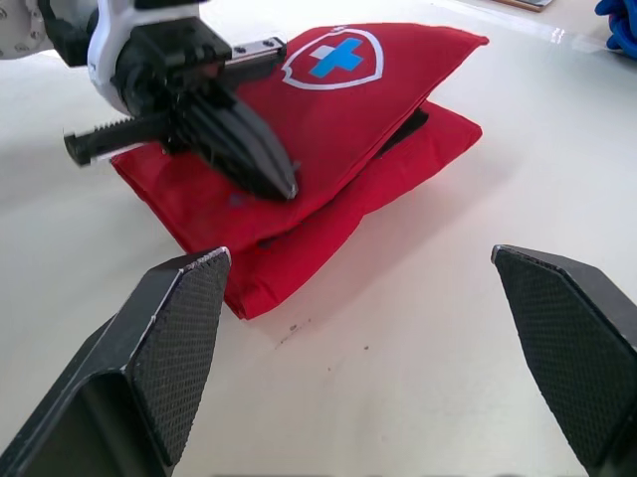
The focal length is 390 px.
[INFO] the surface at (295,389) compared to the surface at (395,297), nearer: surface at (295,389)
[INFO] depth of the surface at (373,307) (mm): 203
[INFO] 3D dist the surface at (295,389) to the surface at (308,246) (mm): 68
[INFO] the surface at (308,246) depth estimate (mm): 196
